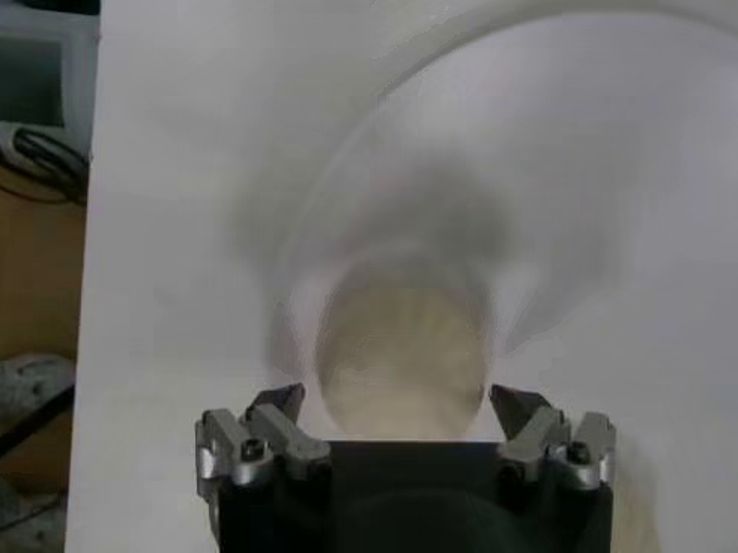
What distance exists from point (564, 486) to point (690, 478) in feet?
0.534

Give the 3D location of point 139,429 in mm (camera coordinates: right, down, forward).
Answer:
(-123, 82, 263)

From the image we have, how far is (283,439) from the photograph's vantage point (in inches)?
6.25

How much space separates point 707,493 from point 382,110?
0.856 feet

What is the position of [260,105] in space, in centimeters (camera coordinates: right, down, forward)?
(-5.5, -8.6, 25.0)

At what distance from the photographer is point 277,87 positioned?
24.9cm

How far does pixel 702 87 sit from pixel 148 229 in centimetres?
27.9

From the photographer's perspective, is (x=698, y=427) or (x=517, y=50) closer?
(x=517, y=50)

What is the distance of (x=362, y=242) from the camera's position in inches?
9.49

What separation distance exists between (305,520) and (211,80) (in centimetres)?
21.3

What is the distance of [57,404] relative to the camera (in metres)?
0.672

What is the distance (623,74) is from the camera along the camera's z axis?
226mm

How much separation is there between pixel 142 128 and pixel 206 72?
0.044 meters

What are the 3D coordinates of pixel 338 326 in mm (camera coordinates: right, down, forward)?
(-15, 25, 248)

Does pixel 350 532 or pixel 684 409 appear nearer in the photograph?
pixel 350 532

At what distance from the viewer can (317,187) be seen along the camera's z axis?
0.758ft

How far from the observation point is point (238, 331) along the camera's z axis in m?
0.259

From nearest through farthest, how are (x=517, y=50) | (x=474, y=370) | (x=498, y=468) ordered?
(x=498, y=468) < (x=517, y=50) < (x=474, y=370)

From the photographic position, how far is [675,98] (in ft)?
0.746

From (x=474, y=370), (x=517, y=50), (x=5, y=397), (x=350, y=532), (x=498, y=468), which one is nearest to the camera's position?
(x=350, y=532)

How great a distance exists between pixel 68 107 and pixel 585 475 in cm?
85.6

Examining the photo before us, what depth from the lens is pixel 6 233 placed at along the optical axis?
94.6cm

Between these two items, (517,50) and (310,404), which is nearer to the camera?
(517,50)
